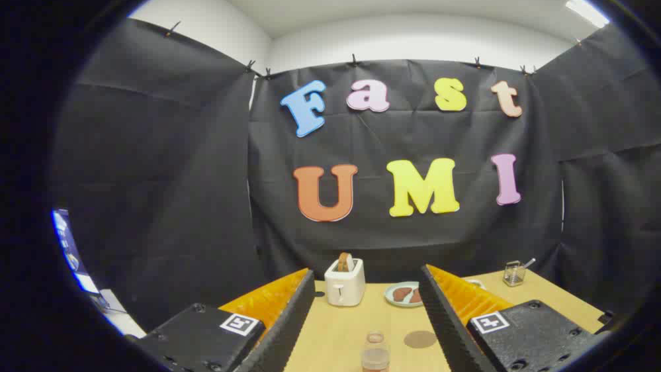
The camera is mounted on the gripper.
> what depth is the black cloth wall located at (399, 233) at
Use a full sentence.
In camera coordinates, the black cloth wall located at (399, 233) has a depth of 95.4 centimetres.
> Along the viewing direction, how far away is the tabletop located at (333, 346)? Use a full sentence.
The photo places the tabletop located at (333, 346) at a depth of 44.7 centimetres.
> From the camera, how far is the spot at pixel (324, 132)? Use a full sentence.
The camera sees the spot at pixel (324, 132) at a depth of 112.2 centimetres.
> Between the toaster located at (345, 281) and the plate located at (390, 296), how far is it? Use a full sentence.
The segment joining the plate located at (390, 296) and the toaster located at (345, 281) has a length of 21.4 centimetres.
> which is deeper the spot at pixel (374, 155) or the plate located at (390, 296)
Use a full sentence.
Ranking the spot at pixel (374, 155) and the plate located at (390, 296) by depth, the farther comes out as the spot at pixel (374, 155).
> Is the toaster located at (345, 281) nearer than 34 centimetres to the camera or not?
No
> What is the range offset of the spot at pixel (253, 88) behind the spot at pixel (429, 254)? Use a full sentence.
Relative to the camera, the spot at pixel (253, 88) is deeper than the spot at pixel (429, 254) by 33.4 centimetres.
